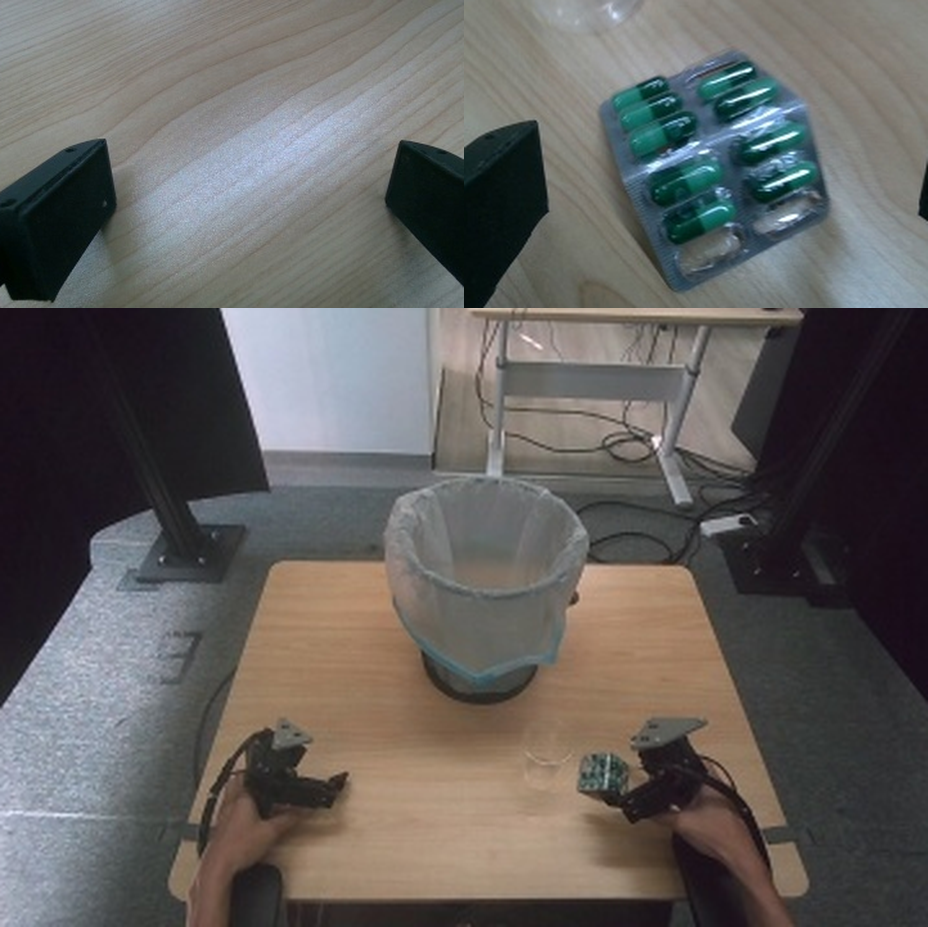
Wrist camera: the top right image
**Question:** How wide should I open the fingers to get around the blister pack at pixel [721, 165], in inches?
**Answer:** 2.3

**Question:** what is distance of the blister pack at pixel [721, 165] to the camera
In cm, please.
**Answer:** 11.4

